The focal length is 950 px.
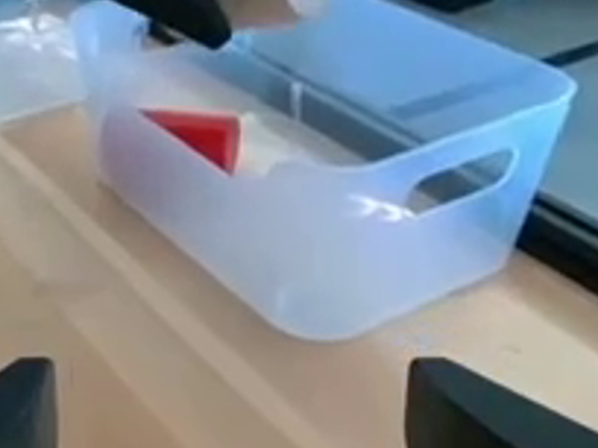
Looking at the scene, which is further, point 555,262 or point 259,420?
point 555,262

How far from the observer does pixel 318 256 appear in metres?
0.35

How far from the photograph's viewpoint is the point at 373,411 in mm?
347

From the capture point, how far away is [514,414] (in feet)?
0.31

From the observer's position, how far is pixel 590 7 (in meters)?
3.52

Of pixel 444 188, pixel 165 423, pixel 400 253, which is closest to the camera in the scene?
pixel 165 423

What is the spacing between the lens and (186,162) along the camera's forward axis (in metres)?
0.39

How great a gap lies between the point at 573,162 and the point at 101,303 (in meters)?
2.25

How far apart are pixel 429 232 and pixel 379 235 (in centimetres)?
2.8

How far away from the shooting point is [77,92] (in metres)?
0.55

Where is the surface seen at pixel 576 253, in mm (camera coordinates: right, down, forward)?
(114, 13, 425)

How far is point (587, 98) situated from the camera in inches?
112.34

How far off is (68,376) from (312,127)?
233 millimetres

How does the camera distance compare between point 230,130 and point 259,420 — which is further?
point 230,130

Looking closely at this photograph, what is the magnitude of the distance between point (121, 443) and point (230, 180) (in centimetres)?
10.8

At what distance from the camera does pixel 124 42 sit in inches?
18.57

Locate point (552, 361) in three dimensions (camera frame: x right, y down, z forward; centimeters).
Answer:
(9.4, 5.3, 38.0)
